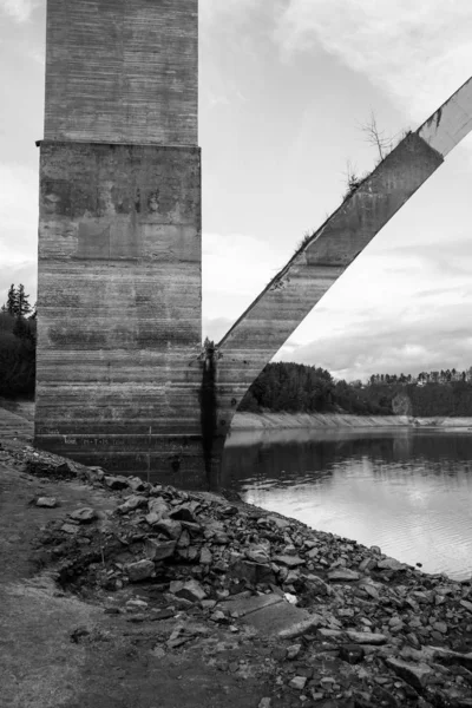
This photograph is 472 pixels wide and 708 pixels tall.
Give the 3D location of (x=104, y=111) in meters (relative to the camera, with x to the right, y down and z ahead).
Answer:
(-2.83, -5.22, 12.73)

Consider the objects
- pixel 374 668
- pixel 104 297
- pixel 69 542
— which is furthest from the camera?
pixel 104 297

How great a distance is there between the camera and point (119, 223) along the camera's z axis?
12.5 meters

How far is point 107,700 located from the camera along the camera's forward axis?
3.44 meters

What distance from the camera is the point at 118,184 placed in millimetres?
12477

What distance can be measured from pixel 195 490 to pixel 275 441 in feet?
120

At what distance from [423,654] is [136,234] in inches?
398

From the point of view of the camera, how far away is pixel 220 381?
12336mm

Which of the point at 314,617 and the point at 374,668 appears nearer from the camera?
the point at 374,668

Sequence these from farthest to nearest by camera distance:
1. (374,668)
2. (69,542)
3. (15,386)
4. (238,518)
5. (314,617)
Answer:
(15,386) → (238,518) → (69,542) → (314,617) → (374,668)

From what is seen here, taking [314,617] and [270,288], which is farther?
[270,288]

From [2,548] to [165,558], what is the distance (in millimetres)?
1627

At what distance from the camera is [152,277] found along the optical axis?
40.8 ft

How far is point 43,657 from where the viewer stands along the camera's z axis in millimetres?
3871

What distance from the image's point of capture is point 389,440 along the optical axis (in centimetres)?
5497

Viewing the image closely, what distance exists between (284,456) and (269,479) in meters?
11.6

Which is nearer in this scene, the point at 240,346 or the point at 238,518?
the point at 238,518

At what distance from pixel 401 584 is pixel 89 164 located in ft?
33.2

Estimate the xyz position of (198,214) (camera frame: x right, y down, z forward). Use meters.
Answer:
(-0.79, -2.98, 12.58)

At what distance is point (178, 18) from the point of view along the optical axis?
1307cm

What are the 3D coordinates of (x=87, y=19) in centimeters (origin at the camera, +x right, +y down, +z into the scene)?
(-323, -731, 1291)

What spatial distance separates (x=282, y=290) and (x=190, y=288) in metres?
1.94

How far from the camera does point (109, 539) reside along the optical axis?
6.20 meters
